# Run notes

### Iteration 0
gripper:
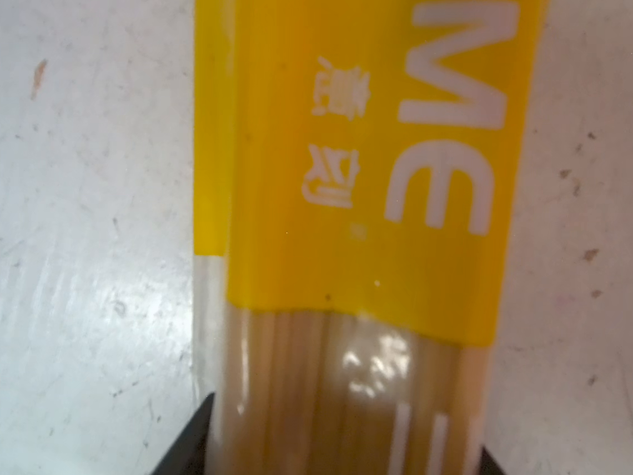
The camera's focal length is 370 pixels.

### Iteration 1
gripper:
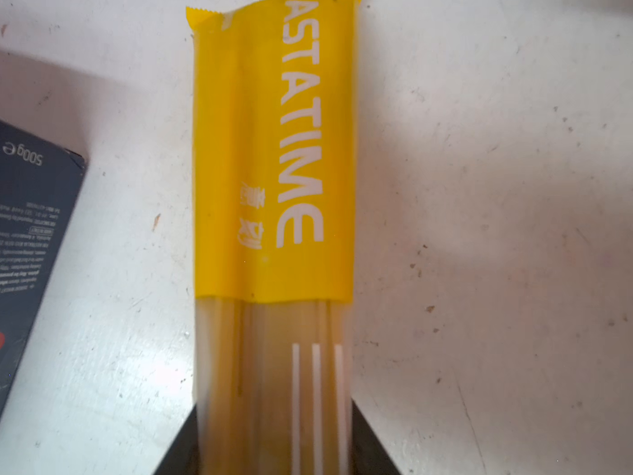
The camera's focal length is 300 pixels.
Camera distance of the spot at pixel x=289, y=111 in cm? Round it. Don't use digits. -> Eleven centimetres.
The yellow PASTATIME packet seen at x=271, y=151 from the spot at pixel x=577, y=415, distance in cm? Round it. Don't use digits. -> Seventeen centimetres.
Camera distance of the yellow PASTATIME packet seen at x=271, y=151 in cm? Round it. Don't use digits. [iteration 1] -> Eleven centimetres.
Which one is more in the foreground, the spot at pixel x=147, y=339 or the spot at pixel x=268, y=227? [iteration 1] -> The spot at pixel x=268, y=227.
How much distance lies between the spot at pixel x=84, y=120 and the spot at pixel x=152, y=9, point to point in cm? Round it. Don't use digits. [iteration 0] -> Three centimetres.
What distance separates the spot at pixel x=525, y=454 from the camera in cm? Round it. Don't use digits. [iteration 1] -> Fifteen centimetres.
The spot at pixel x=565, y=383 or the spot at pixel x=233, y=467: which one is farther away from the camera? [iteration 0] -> The spot at pixel x=565, y=383.
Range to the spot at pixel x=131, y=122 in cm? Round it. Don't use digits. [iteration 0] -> Nine centimetres.
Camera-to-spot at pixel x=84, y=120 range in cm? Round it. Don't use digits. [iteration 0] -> Nine centimetres.
